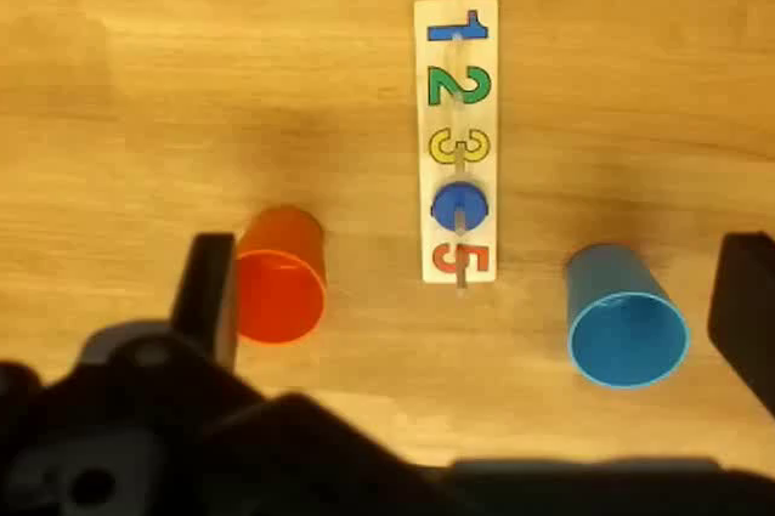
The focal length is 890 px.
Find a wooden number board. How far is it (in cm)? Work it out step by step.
Pixel: (459, 140)
Opposite edges: (416, 137), (500, 135)
Size in pixels = √((500 - 416)² + (137 - 135)²) = 84 px
True size ≈ 5.8 cm
Distance from the camera = focal length × true size / size in pixels = 890 × 5.8 / 84 = 61.5 cm
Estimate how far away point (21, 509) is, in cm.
10.0
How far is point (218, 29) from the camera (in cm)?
61.1
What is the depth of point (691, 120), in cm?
60.2
